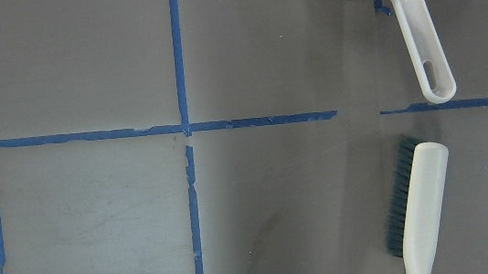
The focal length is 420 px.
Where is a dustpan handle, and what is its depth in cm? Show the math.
Location: (430, 63)
Opposite edges: (409, 50), (438, 40)
Size in the image = sqrt((438 - 409)**2 + (50 - 40)**2) = 31 px
Physical size ~ 3.0 cm
Distance = focal length * physical size / size in the image = 420 * 3.0 / 31 = 40.6 cm
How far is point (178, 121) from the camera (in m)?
0.512
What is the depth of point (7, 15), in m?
0.499
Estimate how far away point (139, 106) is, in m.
0.510
